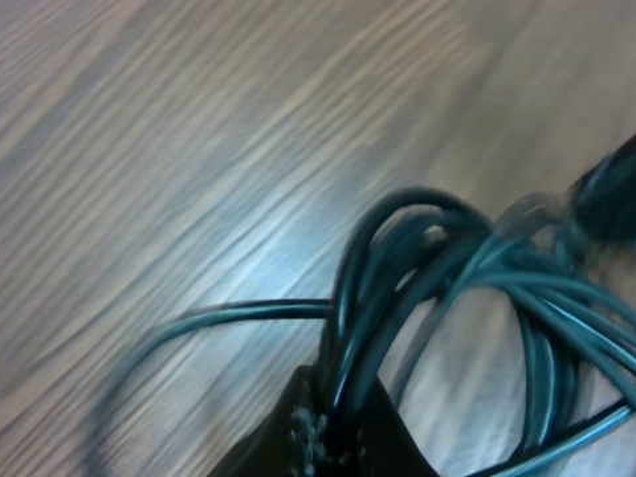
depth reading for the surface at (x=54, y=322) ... 0.219 metres
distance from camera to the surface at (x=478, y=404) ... 0.211 metres
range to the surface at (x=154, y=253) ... 0.229 metres
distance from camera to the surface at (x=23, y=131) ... 0.247 metres
